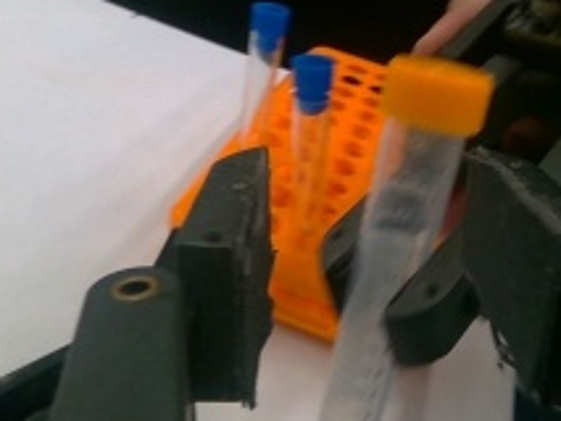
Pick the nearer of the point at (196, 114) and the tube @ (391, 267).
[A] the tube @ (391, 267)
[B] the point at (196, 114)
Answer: A
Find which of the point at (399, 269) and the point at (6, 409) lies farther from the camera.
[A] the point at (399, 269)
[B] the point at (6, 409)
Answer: A
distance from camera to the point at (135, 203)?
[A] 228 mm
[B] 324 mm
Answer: B
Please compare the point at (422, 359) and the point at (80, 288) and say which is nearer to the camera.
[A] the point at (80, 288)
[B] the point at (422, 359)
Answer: B
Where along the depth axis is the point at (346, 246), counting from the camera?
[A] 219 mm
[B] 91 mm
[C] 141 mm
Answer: C
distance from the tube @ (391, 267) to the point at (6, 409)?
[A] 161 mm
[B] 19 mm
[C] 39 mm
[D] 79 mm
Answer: D
